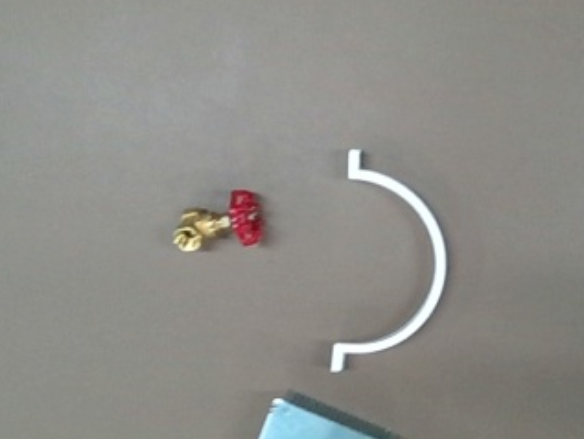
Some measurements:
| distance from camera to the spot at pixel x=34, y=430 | 70.9 cm. |
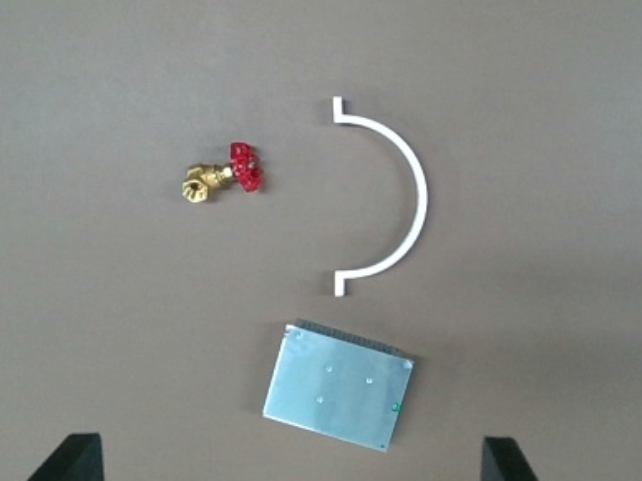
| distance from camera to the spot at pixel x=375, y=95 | 64.6 cm. |
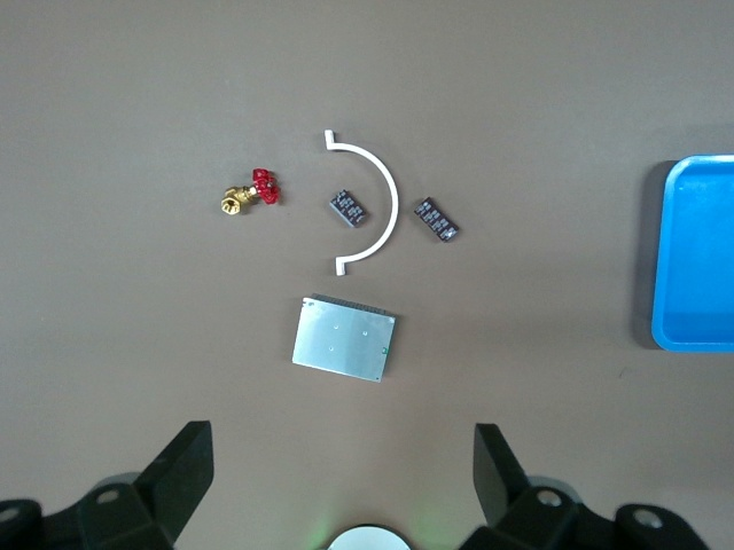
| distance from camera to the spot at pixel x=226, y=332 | 67.3 cm. |
